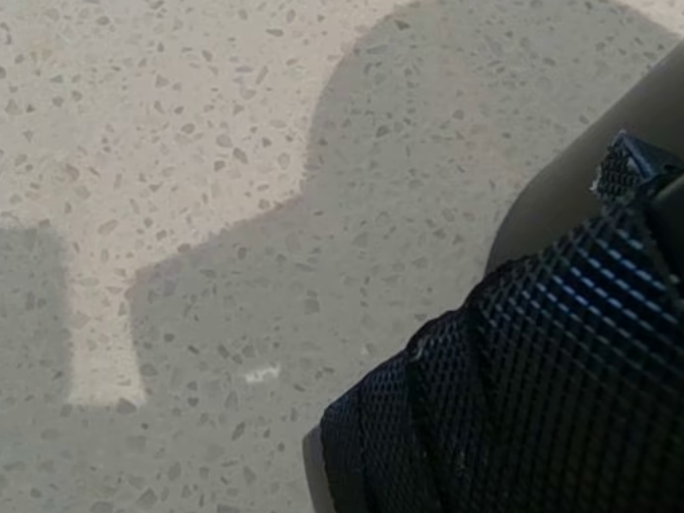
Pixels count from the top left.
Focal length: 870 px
Prompt: If I'm looking through this camera, how far away is the point at (494,28)? No need to be exact.
Response: 26 cm.

Prompt: From the camera, how far is the point at (271,257)? No need to be exact.
Response: Maybe 23 cm.

Prompt: How distant is the point at (494,28) from the point at (285,490)? No need to be exact.
Response: About 15 cm, straight-line.

Prompt: Give me the range from the camera to the point at (285,490). No need to be exact.
Response: I'd say 22 cm.

Prompt: depth of the point at (265,453)
No need to be exact.
Response: Its depth is about 22 cm.

Prompt: What's the depth of the point at (129,50) in this frame? No need to be exact.
Response: Depth: 24 cm.

Prompt: I'd like the distance from the camera to the point at (273,418). No need to be exact.
Response: Roughly 22 cm.

Prompt: Checking: how far is the point at (133,64) from my camera right now? No need to be exact.
Response: 24 cm.

